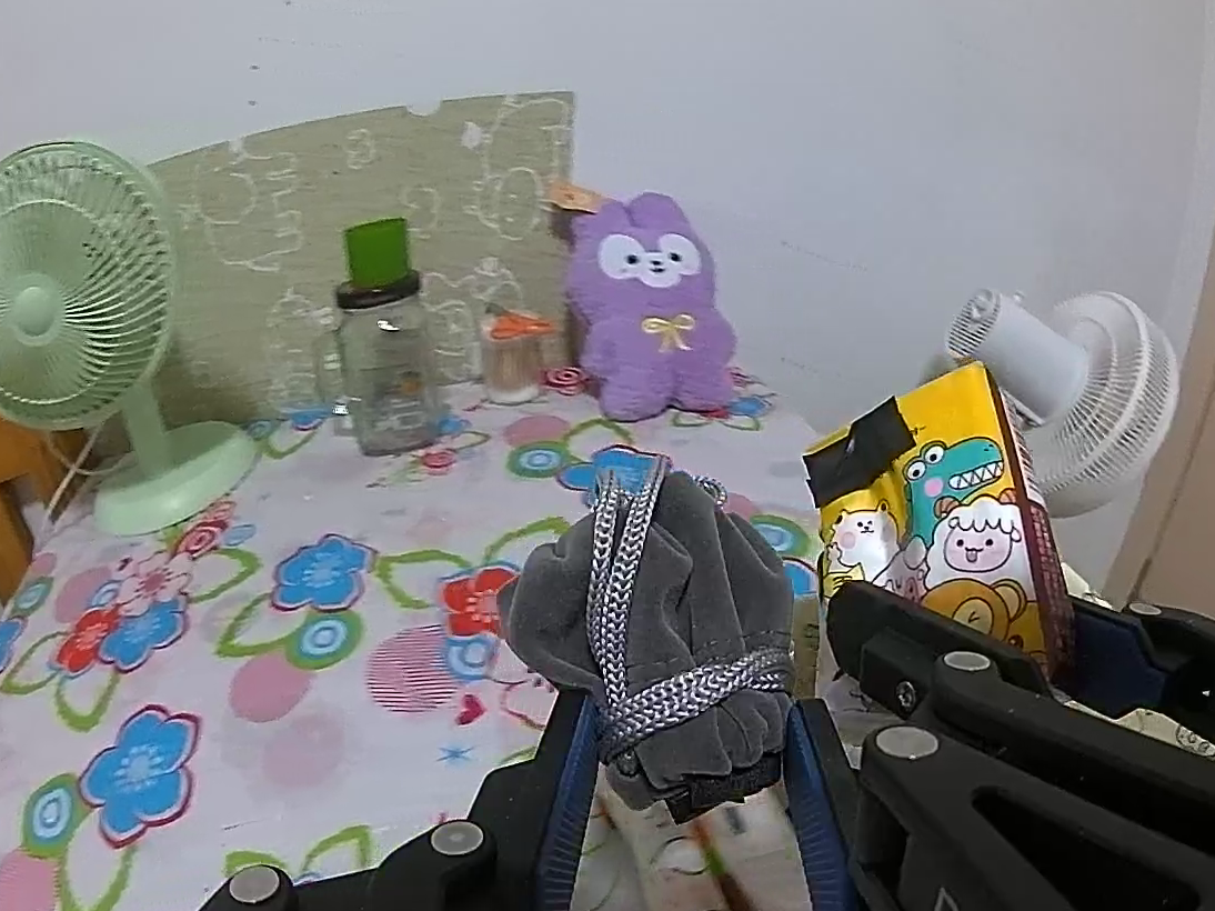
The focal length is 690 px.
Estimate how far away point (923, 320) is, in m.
0.805
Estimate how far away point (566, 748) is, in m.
0.098
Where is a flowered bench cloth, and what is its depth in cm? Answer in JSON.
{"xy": [292, 682], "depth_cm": 32.2}
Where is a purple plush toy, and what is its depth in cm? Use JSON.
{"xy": [638, 271], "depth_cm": 56.0}
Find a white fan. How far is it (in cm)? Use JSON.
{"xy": [1088, 371], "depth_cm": 66.6}
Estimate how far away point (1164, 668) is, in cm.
9.6
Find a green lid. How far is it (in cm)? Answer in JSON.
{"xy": [379, 261], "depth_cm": 45.4}
